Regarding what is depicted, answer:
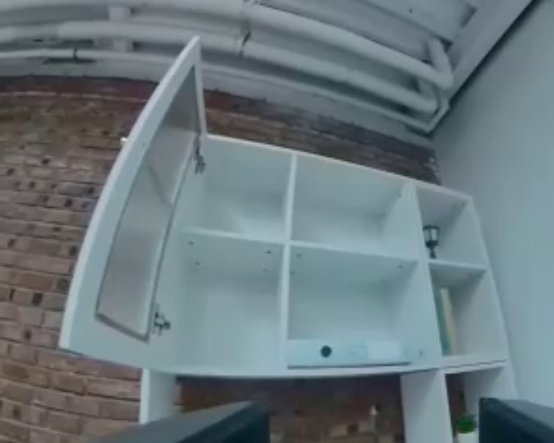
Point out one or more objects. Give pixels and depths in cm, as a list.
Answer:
- cabinet door [147, 222]: 57.3 cm

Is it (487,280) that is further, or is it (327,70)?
(327,70)

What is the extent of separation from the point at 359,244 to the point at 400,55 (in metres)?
0.931

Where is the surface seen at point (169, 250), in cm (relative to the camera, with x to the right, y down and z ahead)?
(-25.6, 6.4, 70.5)

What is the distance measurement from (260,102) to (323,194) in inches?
31.66

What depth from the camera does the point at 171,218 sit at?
70.9 cm

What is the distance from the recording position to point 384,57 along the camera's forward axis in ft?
3.920

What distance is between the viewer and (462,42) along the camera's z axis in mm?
1292

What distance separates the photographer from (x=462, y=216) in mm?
986

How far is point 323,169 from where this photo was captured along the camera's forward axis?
3.205 ft

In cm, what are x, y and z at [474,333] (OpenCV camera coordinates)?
(68.6, 40.0, 78.9)

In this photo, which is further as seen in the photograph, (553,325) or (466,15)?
(466,15)

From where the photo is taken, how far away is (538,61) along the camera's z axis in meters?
0.851

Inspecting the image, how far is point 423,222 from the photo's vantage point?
43.48 inches

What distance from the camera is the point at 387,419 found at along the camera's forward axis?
0.804 meters

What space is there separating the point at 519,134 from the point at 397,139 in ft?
2.568

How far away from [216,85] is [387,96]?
904mm

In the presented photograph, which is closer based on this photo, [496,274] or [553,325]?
[553,325]
